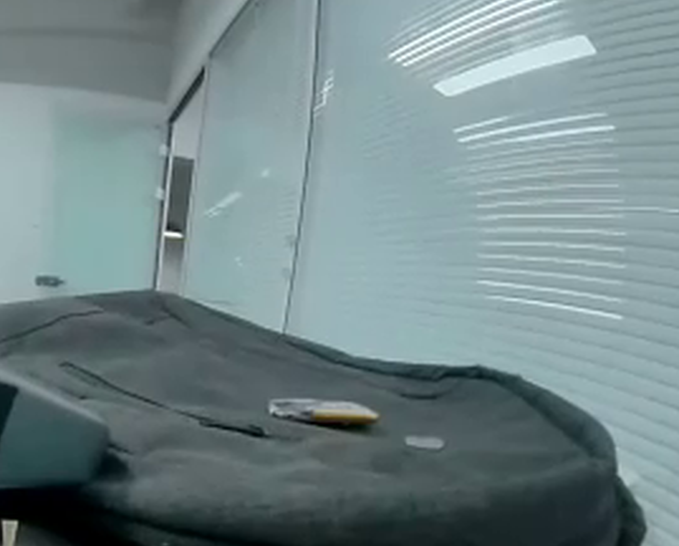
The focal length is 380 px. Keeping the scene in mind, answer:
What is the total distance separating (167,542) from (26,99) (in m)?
3.415

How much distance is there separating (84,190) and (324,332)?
2.475 metres

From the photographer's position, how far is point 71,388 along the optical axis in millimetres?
169

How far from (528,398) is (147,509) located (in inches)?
10.47

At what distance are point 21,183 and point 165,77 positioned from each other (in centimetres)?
144.4

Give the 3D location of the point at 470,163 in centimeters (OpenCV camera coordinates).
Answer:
(24.6, -20.6, 78.0)

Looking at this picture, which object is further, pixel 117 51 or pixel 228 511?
pixel 117 51

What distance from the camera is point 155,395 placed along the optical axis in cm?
19.9

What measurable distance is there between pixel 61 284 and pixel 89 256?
303 mm

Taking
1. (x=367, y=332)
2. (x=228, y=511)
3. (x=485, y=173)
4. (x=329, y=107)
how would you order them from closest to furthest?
(x=228, y=511) < (x=485, y=173) < (x=367, y=332) < (x=329, y=107)

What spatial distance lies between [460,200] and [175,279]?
8.440 feet

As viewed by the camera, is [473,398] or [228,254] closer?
[473,398]

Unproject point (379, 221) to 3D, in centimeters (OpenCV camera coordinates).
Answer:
(9.1, -11.6, 94.2)

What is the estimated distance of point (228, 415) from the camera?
0.656 feet

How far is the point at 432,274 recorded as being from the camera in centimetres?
80.1

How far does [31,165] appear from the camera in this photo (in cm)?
228.4

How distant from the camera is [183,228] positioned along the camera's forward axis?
292.4 cm

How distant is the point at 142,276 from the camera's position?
9.029ft

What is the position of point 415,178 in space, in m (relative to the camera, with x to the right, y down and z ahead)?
(0.160, -0.198, 0.882)

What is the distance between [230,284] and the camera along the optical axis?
151.9cm

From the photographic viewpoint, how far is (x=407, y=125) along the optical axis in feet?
3.025

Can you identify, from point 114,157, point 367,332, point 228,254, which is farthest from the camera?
point 114,157

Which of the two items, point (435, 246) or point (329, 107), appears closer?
point (435, 246)
